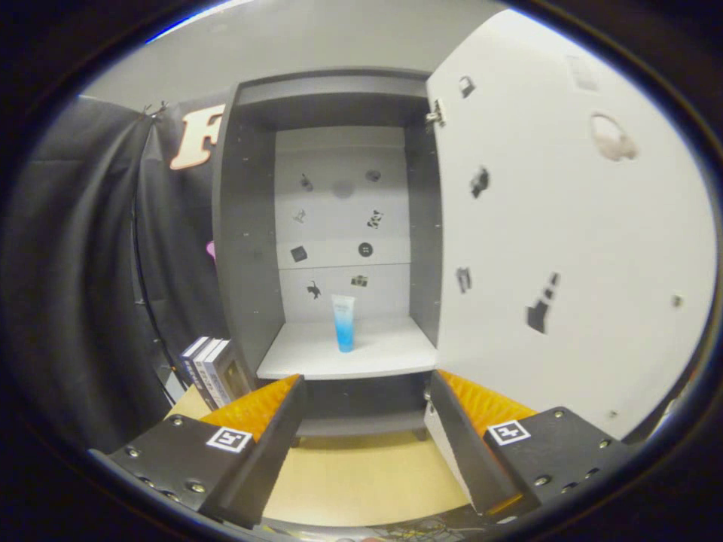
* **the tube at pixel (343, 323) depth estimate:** 453 mm
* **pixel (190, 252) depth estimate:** 722 mm
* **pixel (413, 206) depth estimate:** 560 mm
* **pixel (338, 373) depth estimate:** 386 mm
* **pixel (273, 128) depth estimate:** 500 mm
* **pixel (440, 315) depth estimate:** 408 mm
